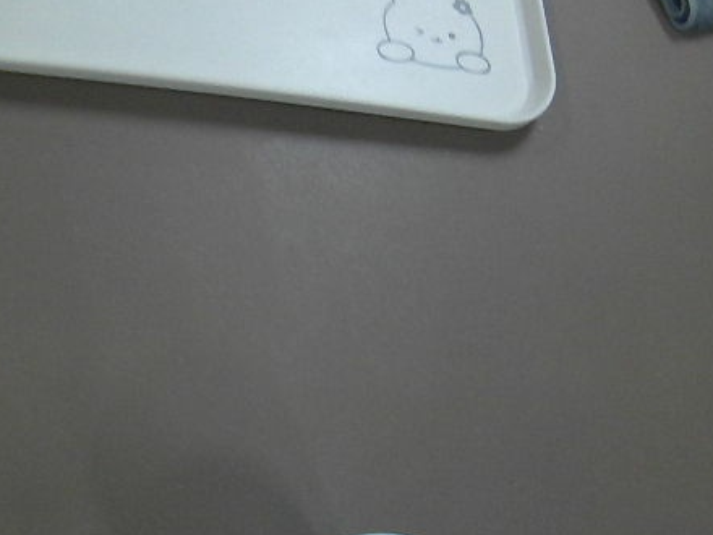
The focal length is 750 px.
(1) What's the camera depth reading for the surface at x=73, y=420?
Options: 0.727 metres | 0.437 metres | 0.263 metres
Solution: 0.263 metres
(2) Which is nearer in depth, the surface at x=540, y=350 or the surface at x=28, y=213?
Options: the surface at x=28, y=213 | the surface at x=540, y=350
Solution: the surface at x=28, y=213
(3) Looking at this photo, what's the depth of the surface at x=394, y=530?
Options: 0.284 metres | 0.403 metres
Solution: 0.284 metres
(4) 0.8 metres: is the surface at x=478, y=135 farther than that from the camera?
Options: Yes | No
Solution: No
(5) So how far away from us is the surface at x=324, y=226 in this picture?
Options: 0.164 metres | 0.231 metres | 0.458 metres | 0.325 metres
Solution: 0.325 metres
